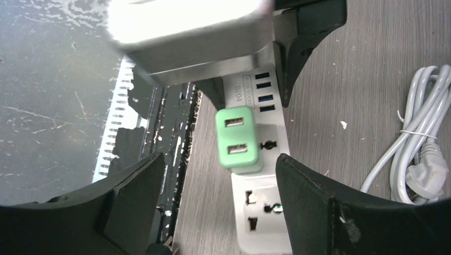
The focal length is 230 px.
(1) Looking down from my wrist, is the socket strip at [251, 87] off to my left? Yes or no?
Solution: No.
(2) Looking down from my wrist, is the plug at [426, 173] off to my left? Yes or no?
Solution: No.
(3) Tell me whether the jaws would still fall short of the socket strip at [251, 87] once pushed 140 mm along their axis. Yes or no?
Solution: No.
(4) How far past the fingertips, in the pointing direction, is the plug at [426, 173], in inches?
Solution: 1.1 in.
